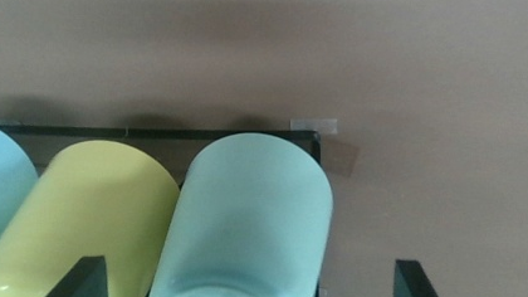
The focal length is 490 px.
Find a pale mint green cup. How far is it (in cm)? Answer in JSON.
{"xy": [240, 256], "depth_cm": 17.6}
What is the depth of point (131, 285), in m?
0.192
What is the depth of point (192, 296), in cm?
17.1
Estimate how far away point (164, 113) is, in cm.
32.3
